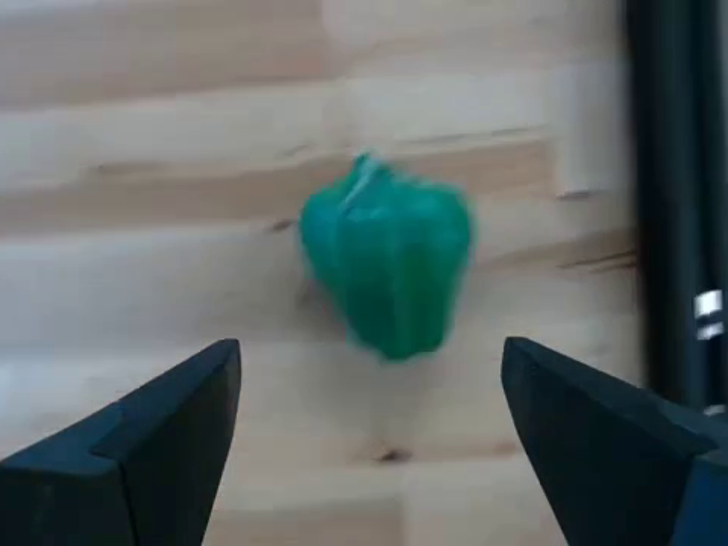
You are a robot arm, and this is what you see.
Question: To start with the rightmost of the two items in the image, which should the arm pick up, the green toy pepper at column 385, row 269 or the black frame rail at column 681, row 199?
Answer: the black frame rail

Question: Looking from the camera, on which side of the black frame rail at column 681, row 199 would you find the green toy pepper at column 385, row 269, right or left?
Answer: left

